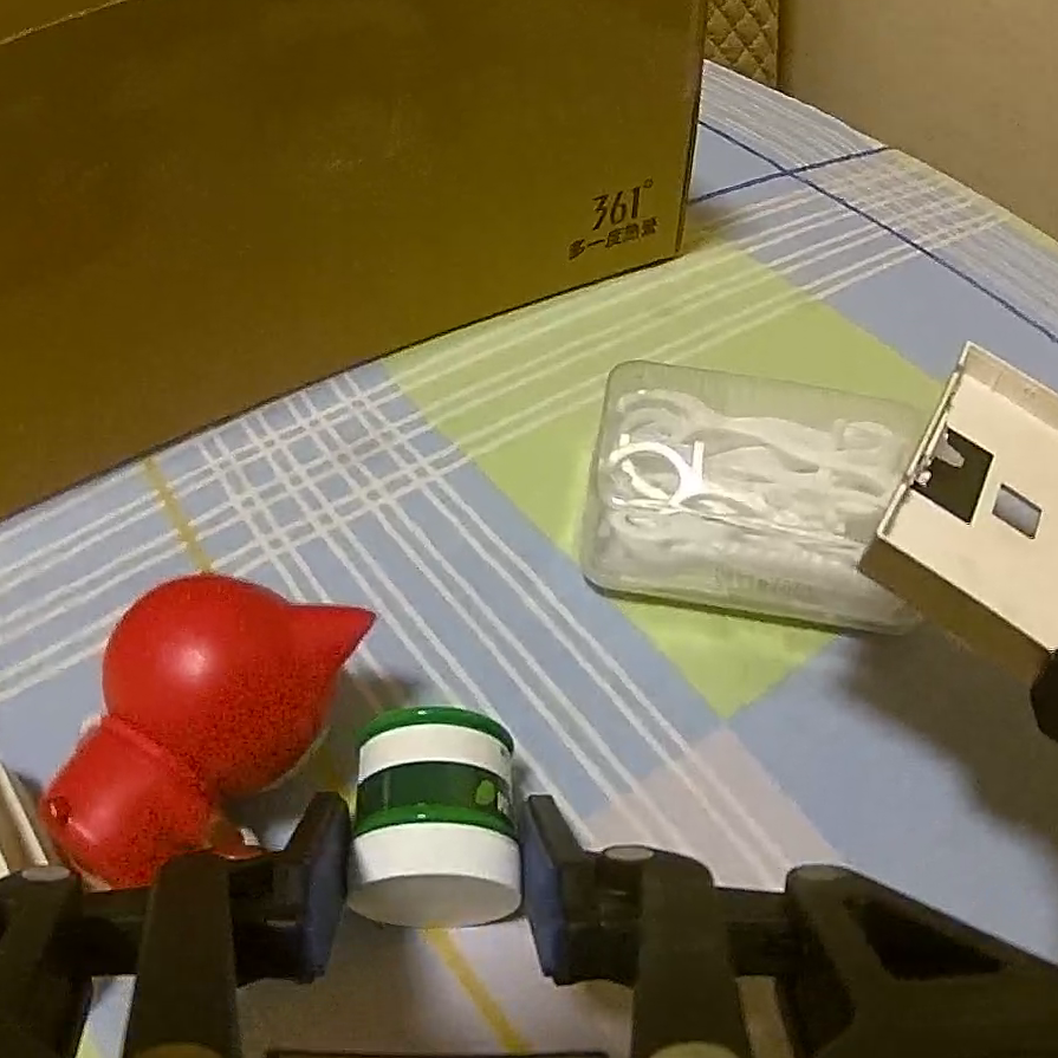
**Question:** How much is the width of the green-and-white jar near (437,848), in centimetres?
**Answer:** Around 2.6 centimetres

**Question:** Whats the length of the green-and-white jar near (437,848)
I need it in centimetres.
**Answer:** Around 3.9 centimetres

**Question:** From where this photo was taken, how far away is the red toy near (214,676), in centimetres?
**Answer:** Around 15.3 centimetres

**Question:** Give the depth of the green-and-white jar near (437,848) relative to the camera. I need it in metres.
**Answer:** Around 0.135 metres

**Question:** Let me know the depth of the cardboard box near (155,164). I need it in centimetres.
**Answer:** Around 17.8 centimetres

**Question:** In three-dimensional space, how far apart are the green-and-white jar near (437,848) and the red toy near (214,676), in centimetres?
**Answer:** Around 5.1 centimetres

